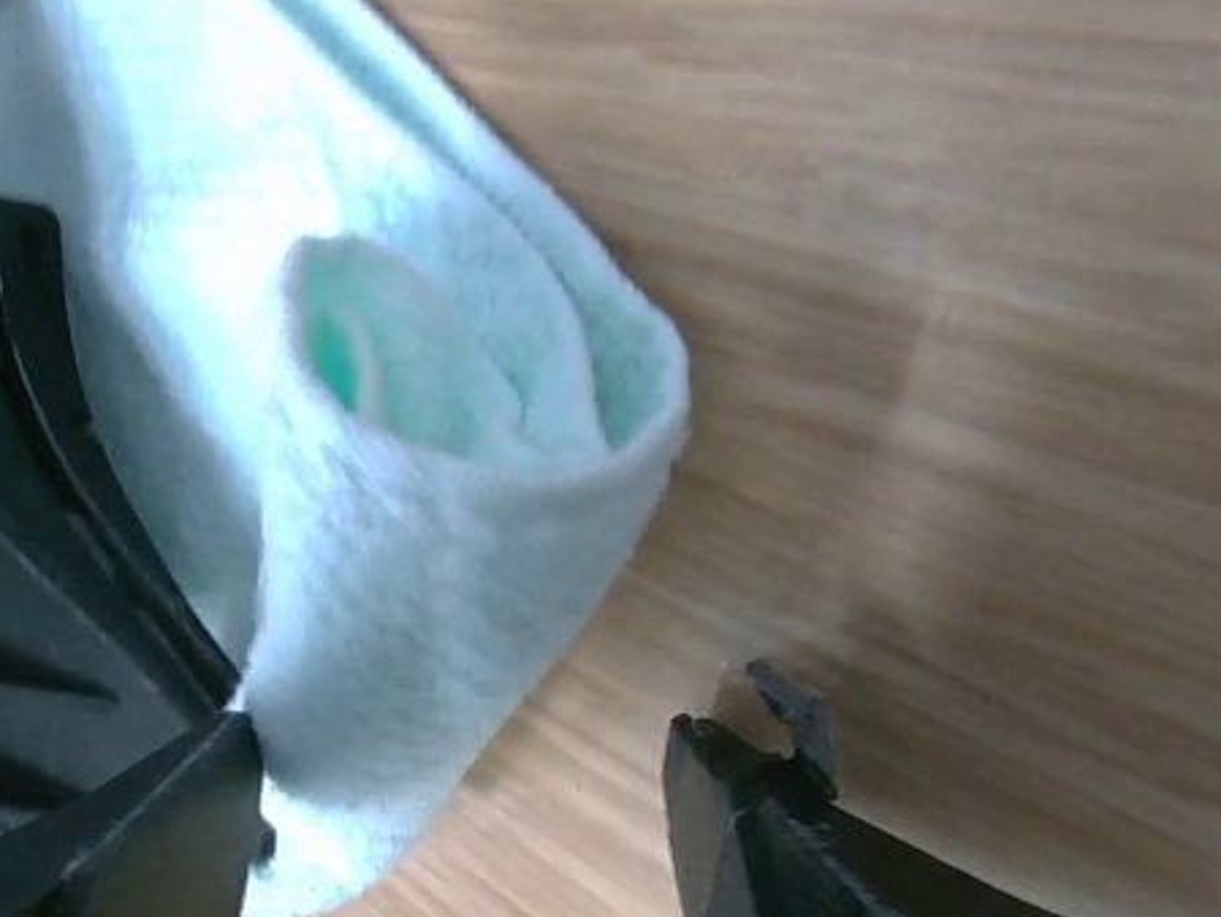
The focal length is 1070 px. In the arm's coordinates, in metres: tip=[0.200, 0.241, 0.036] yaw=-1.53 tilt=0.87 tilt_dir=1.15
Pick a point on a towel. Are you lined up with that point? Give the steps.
Towel: at (386, 400)
Where the gripper would land if lowered vertically: (458, 745)
Offset right in the picture ≈ -0.007 m
Offset up in the picture ≈ 0.050 m
Picture right, in the arm's axes = (cos(yaw), sin(yaw)) = (cos(-1.53), sin(-1.53)) = (0.041, -0.999)
Picture up, in the arm's axes = (-sin(yaw), cos(yaw)) = (0.999, 0.041)
Move = offset right · picture right + offset up · picture up = -0.007 · (0.041, -0.999) + 0.050 · (0.999, 0.041) = (0.050, 0.009) m
Target = tip + move = (0.200, 0.241) + (0.050, 0.009) = (0.250, 0.250) m
Length of the move = √(0.050² + 0.009²) = 0.051 m
Lined up (within 0.02 m)? 0.051 ≥ 0.02, so no
